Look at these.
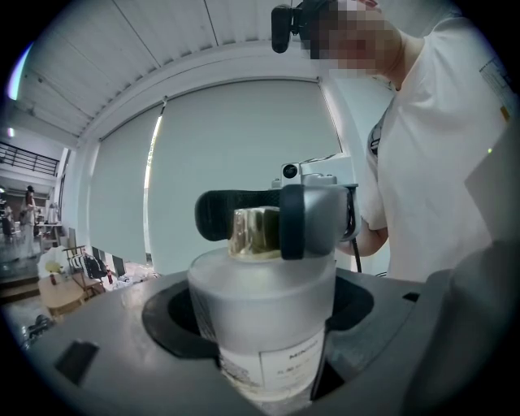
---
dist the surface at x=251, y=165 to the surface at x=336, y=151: 729 millimeters
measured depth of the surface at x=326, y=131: 911 millimeters
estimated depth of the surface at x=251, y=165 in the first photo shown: 908 millimeters
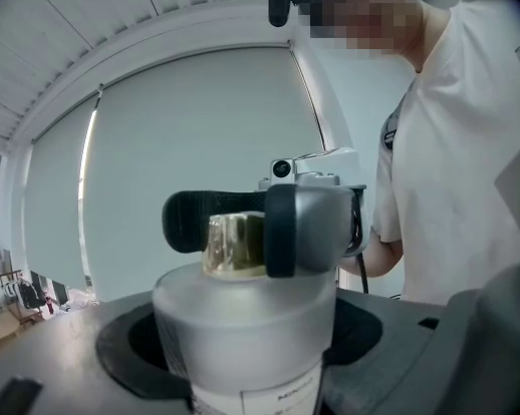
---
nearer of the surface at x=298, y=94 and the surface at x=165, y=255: The surface at x=165, y=255
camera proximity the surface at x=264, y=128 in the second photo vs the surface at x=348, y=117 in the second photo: The surface at x=348, y=117 in the second photo
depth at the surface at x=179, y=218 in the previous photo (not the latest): 898 millimeters
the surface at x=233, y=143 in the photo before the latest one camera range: 925 millimeters
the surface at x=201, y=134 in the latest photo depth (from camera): 838 millimeters
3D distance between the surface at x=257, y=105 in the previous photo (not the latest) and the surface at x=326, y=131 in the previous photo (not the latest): 668 millimeters
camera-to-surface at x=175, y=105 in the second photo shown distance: 840 millimeters
